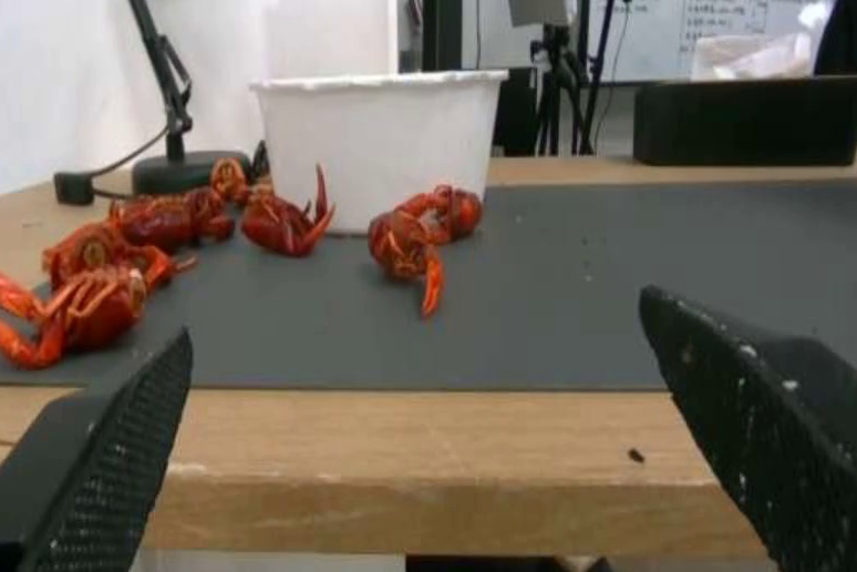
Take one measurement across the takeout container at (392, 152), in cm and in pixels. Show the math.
Real size ≈ 17.9 cm
Opposite edges: (269, 158), (489, 148)
Size in pixels = √((489 − 269)² + (158 − 148)²) = 220 px
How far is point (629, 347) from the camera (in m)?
0.244
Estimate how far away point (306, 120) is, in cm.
40.1
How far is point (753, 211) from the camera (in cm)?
44.9
